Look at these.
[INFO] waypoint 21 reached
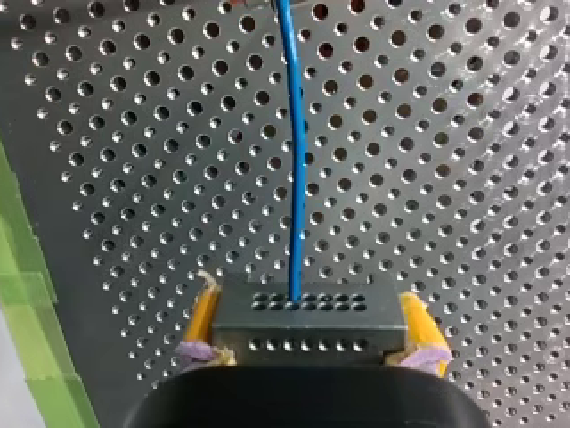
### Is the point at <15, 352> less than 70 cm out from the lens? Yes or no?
Yes

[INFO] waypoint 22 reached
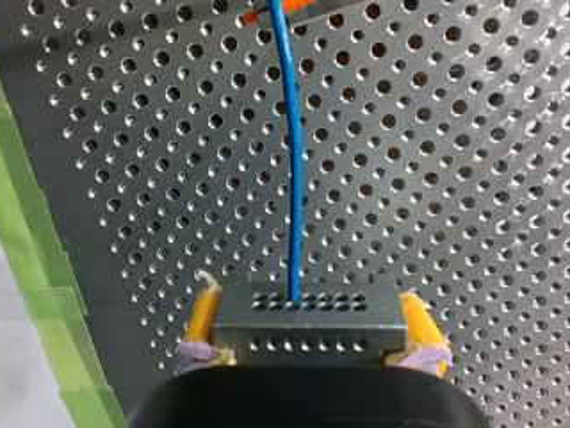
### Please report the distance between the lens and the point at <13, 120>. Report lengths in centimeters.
33.3 cm

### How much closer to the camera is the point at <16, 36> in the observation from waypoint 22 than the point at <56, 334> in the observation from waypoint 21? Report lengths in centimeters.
8.2 cm

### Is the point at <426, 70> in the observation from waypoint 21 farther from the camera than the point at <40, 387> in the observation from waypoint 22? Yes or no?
No

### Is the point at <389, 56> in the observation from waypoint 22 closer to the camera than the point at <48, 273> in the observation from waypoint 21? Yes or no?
Yes

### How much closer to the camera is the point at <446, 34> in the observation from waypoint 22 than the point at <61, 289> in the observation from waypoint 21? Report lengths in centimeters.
8.3 cm

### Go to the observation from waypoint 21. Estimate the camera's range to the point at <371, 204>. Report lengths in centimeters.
33.6 cm

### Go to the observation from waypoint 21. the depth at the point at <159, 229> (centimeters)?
35.3 cm

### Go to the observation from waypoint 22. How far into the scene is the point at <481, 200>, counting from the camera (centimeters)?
32.7 cm

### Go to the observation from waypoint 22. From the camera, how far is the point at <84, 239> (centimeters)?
36.3 cm

